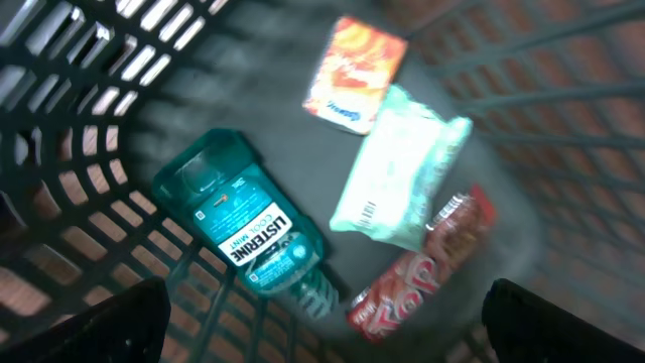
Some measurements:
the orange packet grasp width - 2.2 in
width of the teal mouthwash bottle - 2.6 in
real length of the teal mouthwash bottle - 6.9 in
